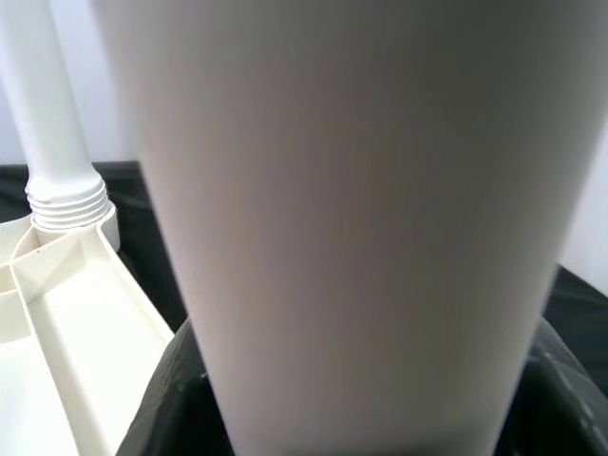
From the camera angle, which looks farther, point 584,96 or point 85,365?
point 85,365

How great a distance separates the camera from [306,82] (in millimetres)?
43

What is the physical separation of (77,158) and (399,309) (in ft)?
1.345

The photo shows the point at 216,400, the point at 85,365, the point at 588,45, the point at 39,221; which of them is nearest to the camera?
the point at 588,45

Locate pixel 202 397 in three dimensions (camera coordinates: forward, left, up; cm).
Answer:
(6.2, 1.6, -2.8)

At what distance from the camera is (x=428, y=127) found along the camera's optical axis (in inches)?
1.74

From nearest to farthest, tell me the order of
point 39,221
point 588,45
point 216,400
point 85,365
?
1. point 588,45
2. point 216,400
3. point 85,365
4. point 39,221

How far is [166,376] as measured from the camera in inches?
2.52

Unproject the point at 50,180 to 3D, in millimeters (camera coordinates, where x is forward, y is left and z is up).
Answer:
(366, 243, 41)

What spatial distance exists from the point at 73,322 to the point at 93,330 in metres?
0.022

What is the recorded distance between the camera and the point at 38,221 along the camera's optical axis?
377 millimetres

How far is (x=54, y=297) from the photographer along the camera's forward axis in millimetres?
333

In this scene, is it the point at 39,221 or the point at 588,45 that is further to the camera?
the point at 39,221

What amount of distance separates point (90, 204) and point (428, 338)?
0.407 m

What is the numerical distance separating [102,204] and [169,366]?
1.260 feet

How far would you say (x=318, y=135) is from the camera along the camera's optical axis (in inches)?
1.77

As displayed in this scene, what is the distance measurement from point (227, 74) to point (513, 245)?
0.043 meters

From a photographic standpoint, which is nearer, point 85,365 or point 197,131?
point 197,131

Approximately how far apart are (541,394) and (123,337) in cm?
29.6

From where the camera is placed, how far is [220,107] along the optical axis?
4.6 centimetres

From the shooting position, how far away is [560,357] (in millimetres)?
63

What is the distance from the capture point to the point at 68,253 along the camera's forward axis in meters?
0.365

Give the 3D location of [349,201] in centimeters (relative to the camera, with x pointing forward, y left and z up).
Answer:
(4.7, -0.5, 0.3)
